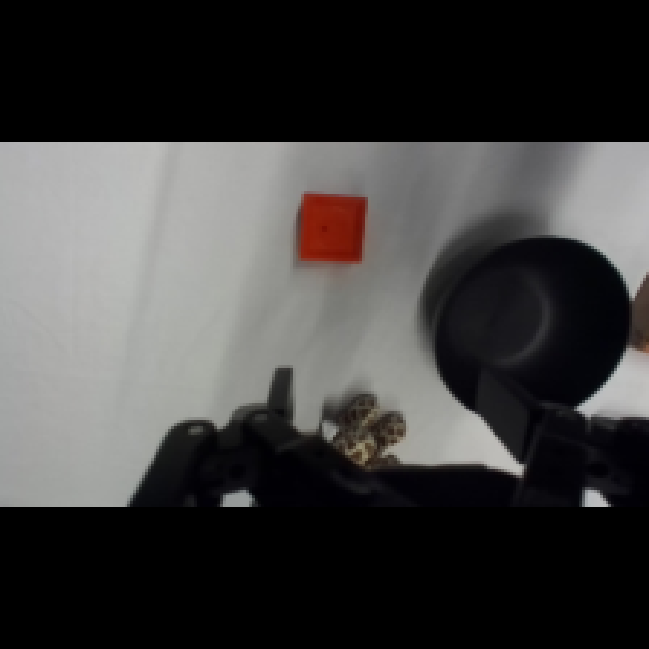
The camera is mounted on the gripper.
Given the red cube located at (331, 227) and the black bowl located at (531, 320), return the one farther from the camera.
The black bowl.
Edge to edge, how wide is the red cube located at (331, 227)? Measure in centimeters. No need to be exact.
6 centimeters.
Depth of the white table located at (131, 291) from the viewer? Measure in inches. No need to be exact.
14 inches.
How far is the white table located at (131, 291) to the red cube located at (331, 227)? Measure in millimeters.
223 millimeters.
